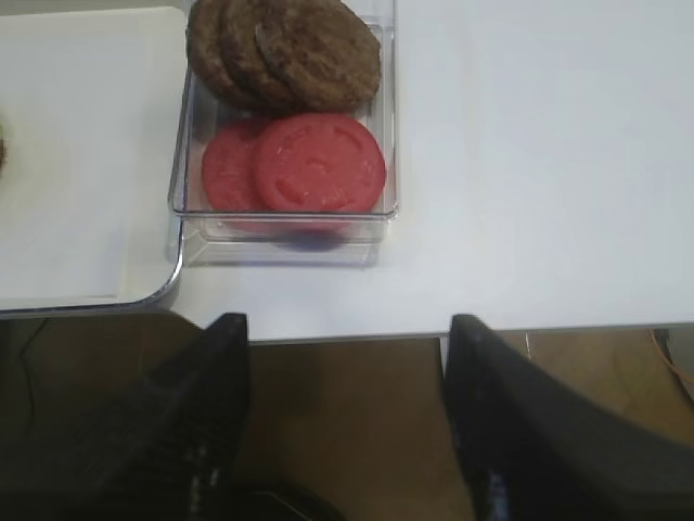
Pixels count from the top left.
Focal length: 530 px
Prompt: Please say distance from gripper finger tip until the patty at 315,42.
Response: about 0.279 meters

